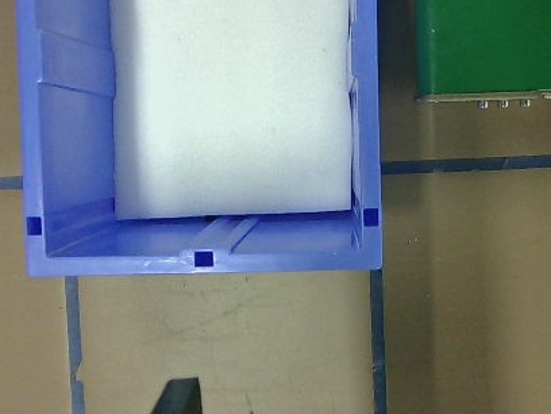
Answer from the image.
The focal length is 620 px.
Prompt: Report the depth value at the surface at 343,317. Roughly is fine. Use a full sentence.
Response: The surface at 343,317 is at a depth of 55cm.

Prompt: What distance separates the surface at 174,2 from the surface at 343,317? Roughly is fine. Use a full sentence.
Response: The straight-line distance between the surface at 174,2 and the surface at 343,317 is 29cm.

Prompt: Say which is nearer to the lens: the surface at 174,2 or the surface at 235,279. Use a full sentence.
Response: Comparing the surface at 174,2 with the surface at 235,279, the nearer to the camera is the surface at 174,2.

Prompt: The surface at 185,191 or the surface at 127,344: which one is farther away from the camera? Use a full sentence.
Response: Of the surface at 185,191 and the surface at 127,344, the more distant from the viewpoint is the surface at 127,344.

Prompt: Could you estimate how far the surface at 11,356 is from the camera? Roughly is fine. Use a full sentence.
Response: The surface at 11,356 has a depth from the camera of 59cm.

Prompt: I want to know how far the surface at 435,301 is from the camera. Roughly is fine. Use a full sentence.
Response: The camera is separated from the surface at 435,301 by 54cm.

